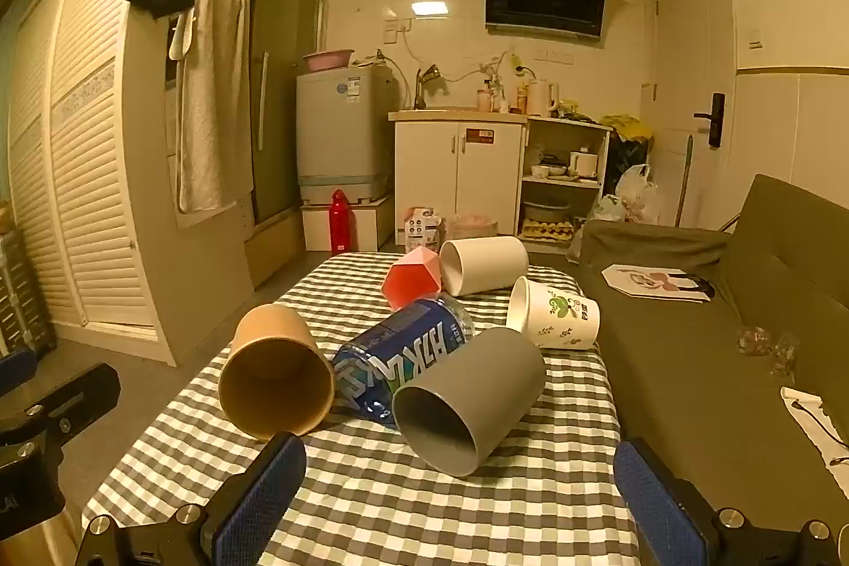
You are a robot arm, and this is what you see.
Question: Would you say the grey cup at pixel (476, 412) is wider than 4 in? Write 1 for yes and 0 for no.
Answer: 0

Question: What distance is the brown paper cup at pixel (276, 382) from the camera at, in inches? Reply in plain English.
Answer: 12.0 in from the camera.

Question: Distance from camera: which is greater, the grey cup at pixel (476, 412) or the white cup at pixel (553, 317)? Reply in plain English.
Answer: That would be the white cup.

